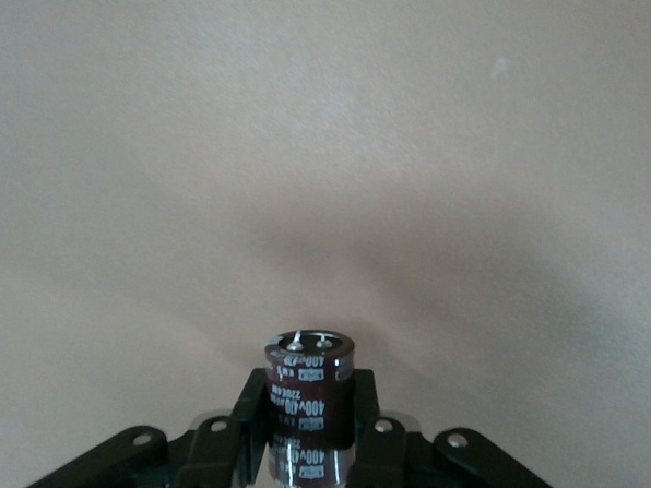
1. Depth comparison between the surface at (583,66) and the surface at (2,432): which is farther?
The surface at (2,432).
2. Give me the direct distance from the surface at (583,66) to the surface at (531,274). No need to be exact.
85 mm.
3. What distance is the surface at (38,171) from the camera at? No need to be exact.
200 mm.
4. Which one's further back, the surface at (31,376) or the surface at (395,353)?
The surface at (31,376).
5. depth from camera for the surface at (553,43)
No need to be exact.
162 mm.
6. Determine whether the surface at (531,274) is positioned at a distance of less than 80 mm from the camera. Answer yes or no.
No.
